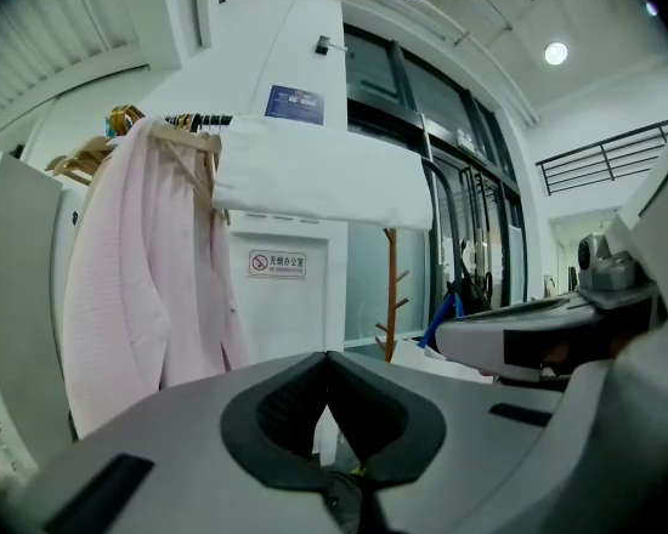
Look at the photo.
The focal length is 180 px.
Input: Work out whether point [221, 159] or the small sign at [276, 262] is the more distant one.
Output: The small sign at [276, 262].
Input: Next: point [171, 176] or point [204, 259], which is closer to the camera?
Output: Point [171, 176].
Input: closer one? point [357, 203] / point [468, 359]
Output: Point [468, 359].
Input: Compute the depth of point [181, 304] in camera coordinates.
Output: 20.9 centimeters.
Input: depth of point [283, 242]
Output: 78.5 centimeters.
